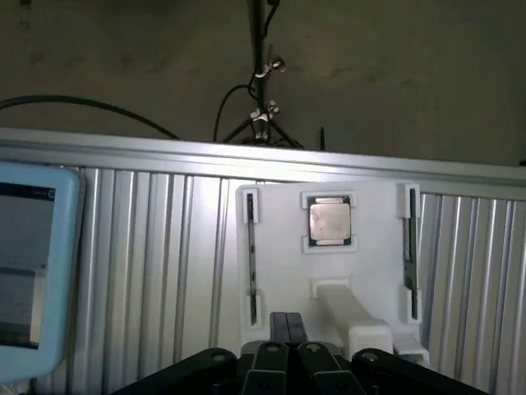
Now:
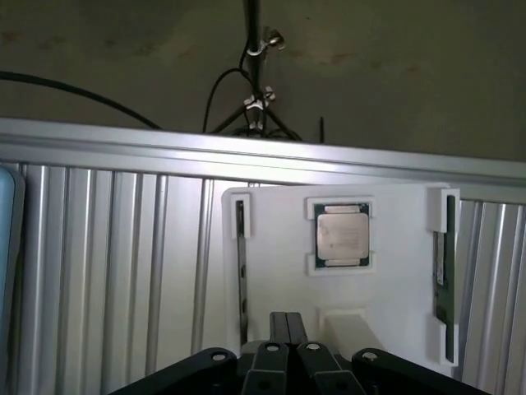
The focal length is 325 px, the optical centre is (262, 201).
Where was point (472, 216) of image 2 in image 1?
[435, 206]
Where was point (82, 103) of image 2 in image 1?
[101, 116]
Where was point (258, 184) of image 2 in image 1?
[264, 182]
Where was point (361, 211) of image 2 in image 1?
[344, 201]
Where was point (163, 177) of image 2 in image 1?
[190, 177]
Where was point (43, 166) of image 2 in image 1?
[97, 169]
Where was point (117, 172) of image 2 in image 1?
[154, 173]
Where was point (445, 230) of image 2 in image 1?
[409, 216]
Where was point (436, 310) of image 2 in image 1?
[405, 280]
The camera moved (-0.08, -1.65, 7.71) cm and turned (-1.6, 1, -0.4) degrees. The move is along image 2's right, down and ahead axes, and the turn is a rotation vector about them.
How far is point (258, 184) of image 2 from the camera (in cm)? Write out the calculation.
In image 1: (264, 182)
Lens distortion: small
Without the rotation = (264, 182) rotated by (1.6, -1, 0.4) degrees = (258, 173)
Disparity in y = 173 − 184 = -11 px
Pixels from centre = 173 − 201 = -28 px
Depth = (focal length × move down − pixels from centre × move ahead) ÷ disparity = (325 × (-1.65) − (-28) × 7.71) ÷ (-11) = (-536.25 − (-215.88)) ÷ (-11) = -320.37 ÷ (-11) = 29.1 cm
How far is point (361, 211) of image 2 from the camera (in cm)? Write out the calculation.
In image 1: (344, 201)
Lens distortion: small
Without the rotation = (344, 201) rotated by (1.6, -1, 0.4) degrees = (338, 192)
Disparity in x = 338 − 361 = -23 px
Pixels from centre = 338 − 262 = 76 px
Depth = (focal length × move right − pixels from centre × move ahead) ÷ disparity = (325 × (-0.08) − 76 × 7.71) ÷ (-23) = (-26 − 585.96) ÷ (-23) = -611.96 ÷ (-23) = 26.6 cm
